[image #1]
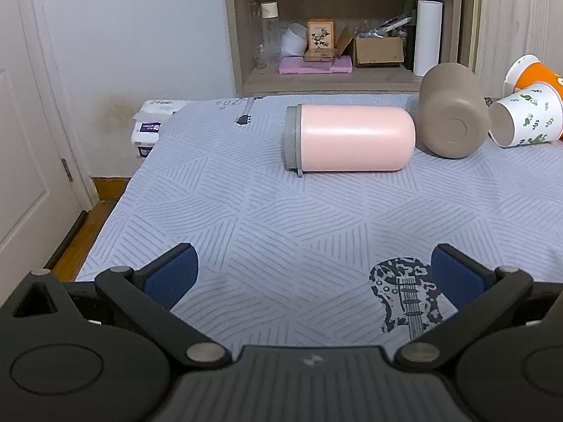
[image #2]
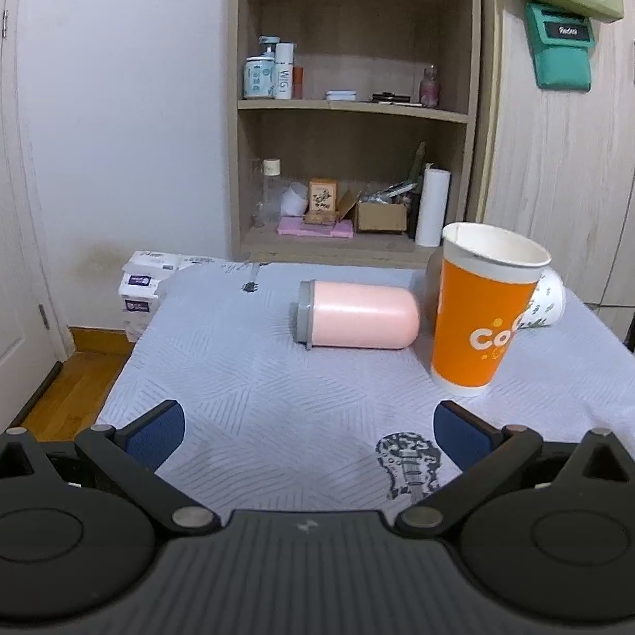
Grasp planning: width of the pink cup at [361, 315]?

0.062 m

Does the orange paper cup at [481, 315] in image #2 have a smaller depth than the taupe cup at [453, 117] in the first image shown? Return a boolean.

true

